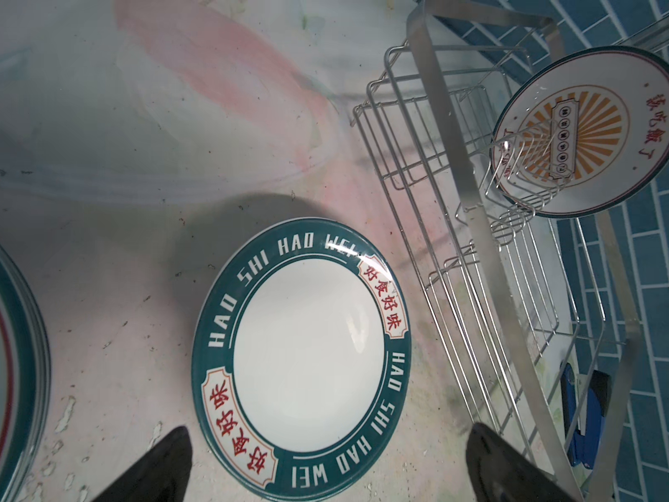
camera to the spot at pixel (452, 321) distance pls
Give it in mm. About 340 millimeters.
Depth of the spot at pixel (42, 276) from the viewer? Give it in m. The depth is 0.146 meters.
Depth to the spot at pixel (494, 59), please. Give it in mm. Depth: 567 millimeters.
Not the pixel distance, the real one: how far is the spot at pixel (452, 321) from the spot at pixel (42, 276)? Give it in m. My estimate is 0.363 meters.
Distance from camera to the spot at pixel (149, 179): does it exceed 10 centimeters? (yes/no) yes
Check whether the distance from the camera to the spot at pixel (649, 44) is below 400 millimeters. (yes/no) no
